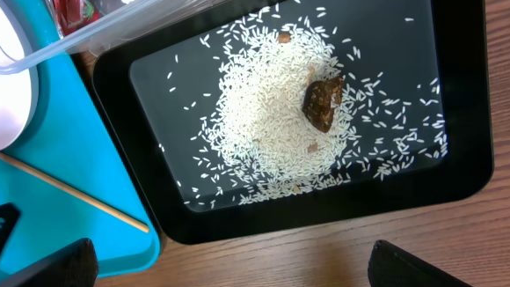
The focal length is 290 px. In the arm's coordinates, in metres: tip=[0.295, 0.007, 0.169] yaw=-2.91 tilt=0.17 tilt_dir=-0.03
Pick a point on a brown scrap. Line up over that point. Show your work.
Brown scrap: pixel (323, 97)
Spot straight below the gripper: (264, 117)
Offset right in the image ≈ 0.045 m
Offset up in the image ≈ 0.024 m
Image right, in the arm's axes = (cos(yaw), sin(yaw)) = (cos(-2.91), sin(-2.91)) = (-0.973, -0.230)
Image up, in the arm's axes = (-sin(yaw), cos(yaw)) = (0.230, -0.973)
Move = offset right · image right + offset up · image up = 0.045 · (-0.973, -0.230) + 0.024 · (0.230, -0.973) = (-0.038, -0.034) m
New position = tip + move = (0.295, 0.007) + (-0.038, -0.034) = (0.257, -0.027) m
Distance to move = √((-0.038)² + (-0.034)²) = 0.051 m
Lined up to begin with (within 0.02 m)? 0.051 ≥ 0.02, so no
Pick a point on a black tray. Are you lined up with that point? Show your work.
Black tray: pixel (448, 181)
Spot straight below the gripper: (264, 117)
Offset right in the image ≈ 0.154 m
Offset up in the image ≈ -0.044 m
Image right, in the arm's axes = (cos(yaw), sin(yaw)) = (cos(-2.91), sin(-2.91)) = (-0.973, -0.230)
Image up, in the arm's axes = (-sin(yaw), cos(yaw)) = (0.230, -0.973)
Move = offset right · image right + offset up · image up = 0.154 · (-0.973, -0.230) + (-0.044) · (0.230, -0.973) = (-0.160, 0.007) m
New position = tip + move = (0.295, 0.007) + (-0.160, 0.007) = (0.135, 0.014) m
Distance to move = √((-0.160)² + 0.007²) = 0.160 m
Lined up (within 0.02 m)? 0.160 ≥ 0.02, so no
